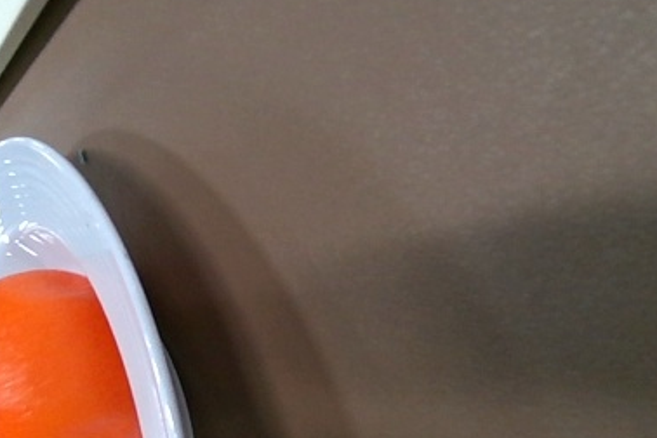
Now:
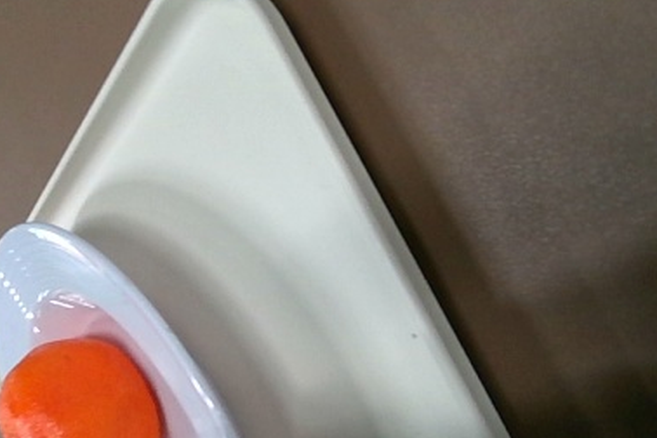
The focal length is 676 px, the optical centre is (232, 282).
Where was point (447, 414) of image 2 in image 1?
out of view
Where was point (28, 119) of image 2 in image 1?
out of view
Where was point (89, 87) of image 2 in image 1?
out of view
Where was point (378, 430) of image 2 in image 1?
out of view
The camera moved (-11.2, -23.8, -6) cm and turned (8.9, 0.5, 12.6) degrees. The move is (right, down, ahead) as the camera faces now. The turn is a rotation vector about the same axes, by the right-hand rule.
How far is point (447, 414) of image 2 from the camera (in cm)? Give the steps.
In image 1: out of view, so can't triangulate
Estimated depth ~ 17.5 cm
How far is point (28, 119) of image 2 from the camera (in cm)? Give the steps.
In image 1: out of view, so can't triangulate
Estimated depth ~ 31.5 cm
